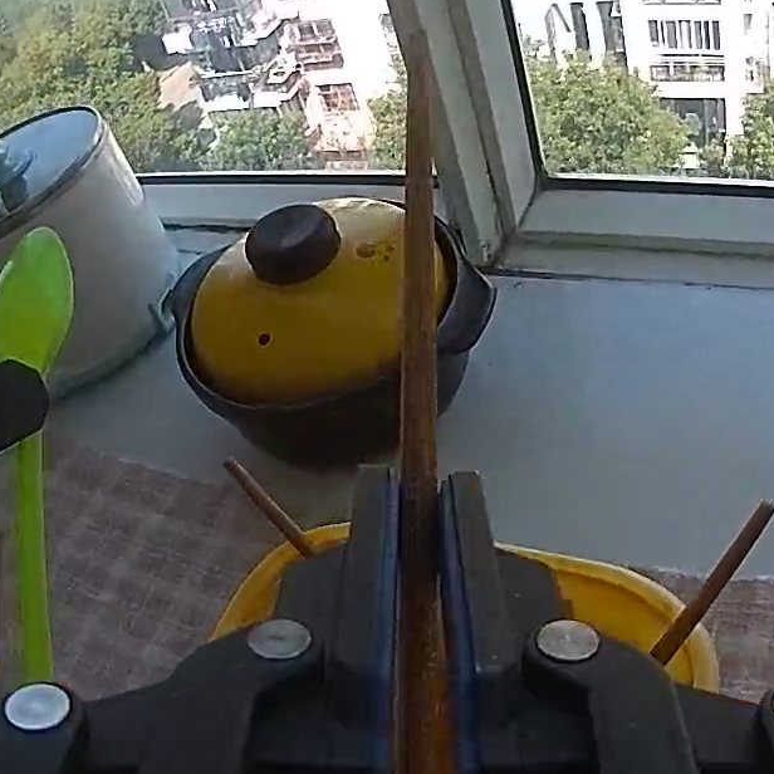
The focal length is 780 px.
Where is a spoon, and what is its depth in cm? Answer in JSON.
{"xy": [30, 312], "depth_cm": 18.1}
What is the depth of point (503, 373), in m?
0.45
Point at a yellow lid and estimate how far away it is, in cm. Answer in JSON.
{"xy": [295, 312], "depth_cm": 38.4}
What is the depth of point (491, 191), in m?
0.50
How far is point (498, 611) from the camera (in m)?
0.09
